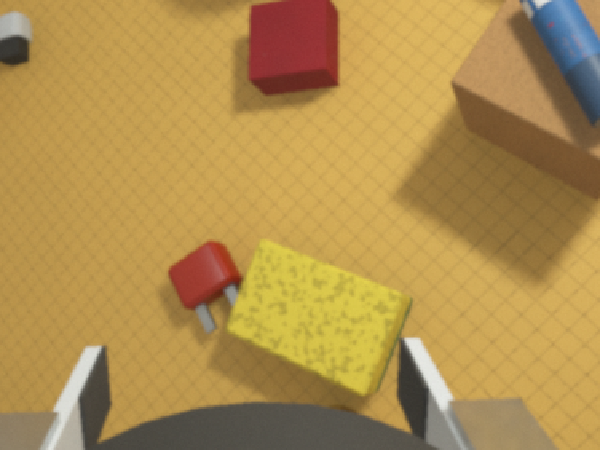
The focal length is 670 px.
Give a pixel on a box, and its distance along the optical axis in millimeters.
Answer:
(538, 96), 290 millimeters

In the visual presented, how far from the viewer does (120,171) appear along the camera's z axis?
447 mm

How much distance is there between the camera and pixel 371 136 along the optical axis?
391 millimetres

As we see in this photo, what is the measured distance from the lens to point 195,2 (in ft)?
1.47

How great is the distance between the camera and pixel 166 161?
436 millimetres

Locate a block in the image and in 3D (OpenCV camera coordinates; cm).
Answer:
(294, 45), at (-0.3, -10.4, 38.5)

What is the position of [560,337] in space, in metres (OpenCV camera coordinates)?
(0.130, 0.056, 0.340)

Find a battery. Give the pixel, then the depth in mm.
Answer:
(576,50), 270 mm

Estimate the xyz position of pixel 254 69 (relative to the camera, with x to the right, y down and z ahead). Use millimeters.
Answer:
(-27, -92, 392)

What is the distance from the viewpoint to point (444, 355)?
357 millimetres

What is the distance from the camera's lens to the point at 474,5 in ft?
1.26

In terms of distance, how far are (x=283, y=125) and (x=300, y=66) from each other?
4.3 cm

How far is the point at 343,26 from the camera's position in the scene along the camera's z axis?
409mm

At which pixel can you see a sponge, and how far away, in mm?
(319, 316), 350 mm

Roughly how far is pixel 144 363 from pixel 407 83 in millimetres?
235

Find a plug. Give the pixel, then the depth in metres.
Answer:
(13,39), 0.478 metres

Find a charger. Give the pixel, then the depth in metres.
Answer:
(206, 280), 0.389 metres

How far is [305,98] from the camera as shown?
409 mm
